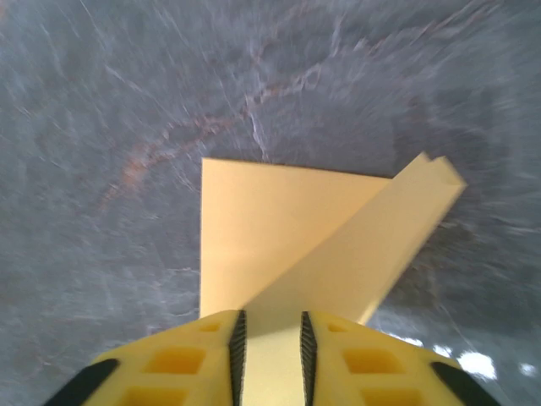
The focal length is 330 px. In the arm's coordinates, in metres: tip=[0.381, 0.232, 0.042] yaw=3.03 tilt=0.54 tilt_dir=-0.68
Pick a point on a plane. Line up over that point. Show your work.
Plane: at (254, 227)
Going straight down, the gripper lands at: (303, 294)
Gap right in the image: about -0.019 m
Gap up in the image: about 0.021 m
Image right, in the arm's axes = (cos(yaw), sin(yaw)) = (cos(3.03), sin(3.03)) = (-0.994, 0.111)
Image up, in the arm's axes = (-sin(yaw), cos(yaw)) = (-0.111, -0.994)
Move = gap right * image right + gap up * image up = -0.019 * (-0.994, 0.111) + 0.021 * (-0.111, -0.994) = (0.017, -0.023) m
New position = tip + move = (0.381, 0.232) + (0.017, -0.023) = (0.398, 0.209) m
Distance to move = sqrt(0.017^2 + (-0.023)^2) = 0.029 m
Lined up to begin with (within 0.02 m)? 0.029 >= 0.02, so no
